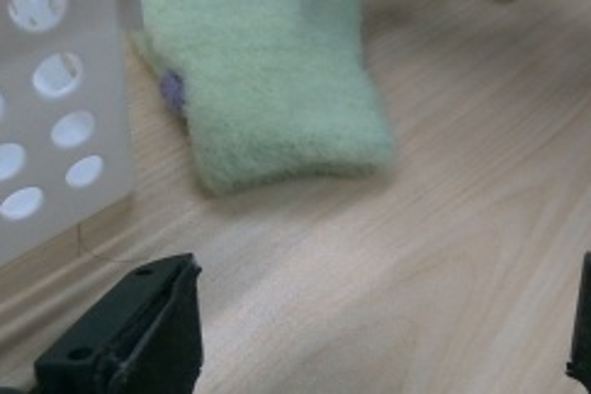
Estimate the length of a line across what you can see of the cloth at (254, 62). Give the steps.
Actual size ≈ 6.9 cm
Edge pixels: (160, 77), (362, 46)
Size in pixels = sqrt((362 - 160)^2 + (77 - 46)^2) = 204 px
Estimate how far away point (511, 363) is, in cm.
15.0
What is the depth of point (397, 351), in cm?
14.3
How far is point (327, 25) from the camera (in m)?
0.178
